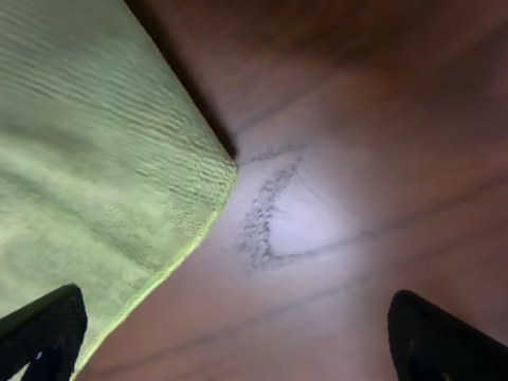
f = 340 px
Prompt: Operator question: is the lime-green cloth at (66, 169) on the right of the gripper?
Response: no

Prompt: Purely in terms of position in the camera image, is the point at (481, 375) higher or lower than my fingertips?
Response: lower

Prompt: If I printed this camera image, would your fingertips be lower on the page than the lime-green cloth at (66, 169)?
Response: yes

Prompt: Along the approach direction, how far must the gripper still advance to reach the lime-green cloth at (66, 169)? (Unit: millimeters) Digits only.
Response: 51

